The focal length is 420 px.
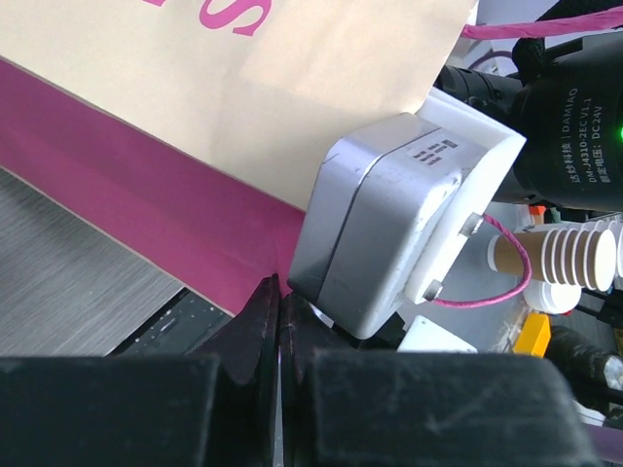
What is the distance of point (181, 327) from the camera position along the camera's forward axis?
35.8 cm

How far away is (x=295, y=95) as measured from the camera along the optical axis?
0.121 metres

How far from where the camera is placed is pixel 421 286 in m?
0.097

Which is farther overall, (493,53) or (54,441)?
(493,53)

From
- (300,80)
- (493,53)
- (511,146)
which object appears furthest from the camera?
(493,53)

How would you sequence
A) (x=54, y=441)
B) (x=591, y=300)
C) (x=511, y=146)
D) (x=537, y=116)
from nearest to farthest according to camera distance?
(x=54, y=441)
(x=511, y=146)
(x=537, y=116)
(x=591, y=300)

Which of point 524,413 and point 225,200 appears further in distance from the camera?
point 225,200

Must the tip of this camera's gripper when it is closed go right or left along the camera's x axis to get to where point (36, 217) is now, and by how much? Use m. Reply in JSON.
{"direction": "left", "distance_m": 0.180}

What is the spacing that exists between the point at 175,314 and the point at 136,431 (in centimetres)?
34.5

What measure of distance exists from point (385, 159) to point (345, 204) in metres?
0.012

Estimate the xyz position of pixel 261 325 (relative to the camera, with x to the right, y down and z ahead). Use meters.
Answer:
(-0.012, 0.021, 0.097)

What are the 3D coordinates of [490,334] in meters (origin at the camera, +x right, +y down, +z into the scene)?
(0.314, 0.178, 0.759)

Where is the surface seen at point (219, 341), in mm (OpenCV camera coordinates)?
(-19, 23, 87)

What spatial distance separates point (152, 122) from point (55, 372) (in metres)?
0.103

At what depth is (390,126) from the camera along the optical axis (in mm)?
100

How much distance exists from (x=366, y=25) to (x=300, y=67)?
0.077ft

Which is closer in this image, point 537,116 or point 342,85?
point 342,85

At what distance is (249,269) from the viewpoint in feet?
0.483

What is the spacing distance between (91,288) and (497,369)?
328mm

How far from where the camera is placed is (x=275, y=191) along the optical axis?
11.4 centimetres

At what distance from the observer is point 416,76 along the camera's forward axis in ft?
0.386

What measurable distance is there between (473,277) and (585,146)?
0.607m

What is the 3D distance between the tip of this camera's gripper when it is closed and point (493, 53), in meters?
0.683

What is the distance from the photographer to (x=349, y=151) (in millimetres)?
85

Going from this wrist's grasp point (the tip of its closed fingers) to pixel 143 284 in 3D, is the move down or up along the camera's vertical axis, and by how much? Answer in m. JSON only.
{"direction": "down", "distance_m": 0.023}

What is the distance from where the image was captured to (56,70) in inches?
5.02

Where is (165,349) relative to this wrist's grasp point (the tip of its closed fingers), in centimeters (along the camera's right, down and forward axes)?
(-11.2, 8.0, 19.9)
